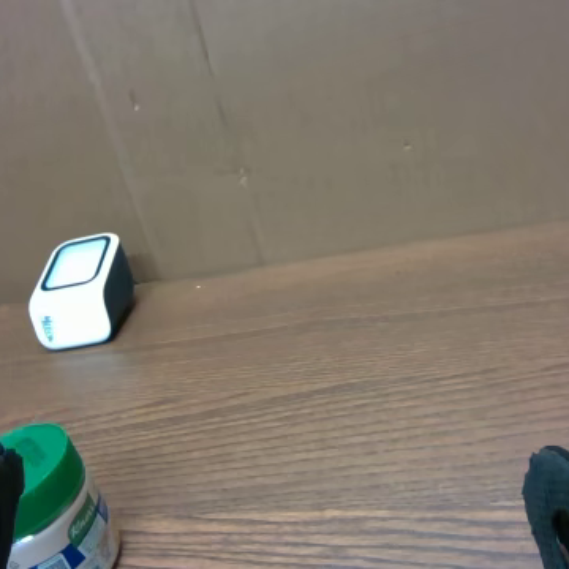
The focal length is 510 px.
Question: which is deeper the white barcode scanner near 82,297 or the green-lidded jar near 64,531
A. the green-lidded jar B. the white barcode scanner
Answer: B. the white barcode scanner

